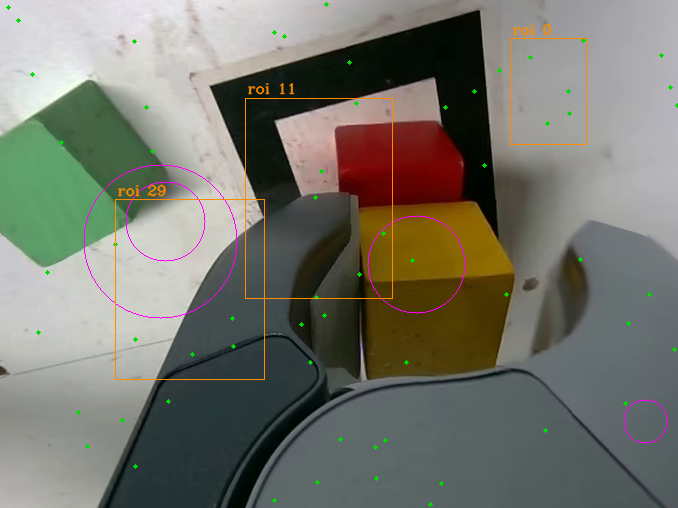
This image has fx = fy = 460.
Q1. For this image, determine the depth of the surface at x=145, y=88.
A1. 162 mm

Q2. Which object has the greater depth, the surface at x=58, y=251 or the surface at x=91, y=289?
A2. the surface at x=91, y=289

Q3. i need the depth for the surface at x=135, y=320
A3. 223 mm

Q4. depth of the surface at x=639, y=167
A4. 190 mm

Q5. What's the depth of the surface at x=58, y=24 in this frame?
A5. 149 mm

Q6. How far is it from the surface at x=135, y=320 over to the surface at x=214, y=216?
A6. 73 mm

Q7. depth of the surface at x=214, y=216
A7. 193 mm

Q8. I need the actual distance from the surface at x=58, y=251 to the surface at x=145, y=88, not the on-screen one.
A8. 64 mm

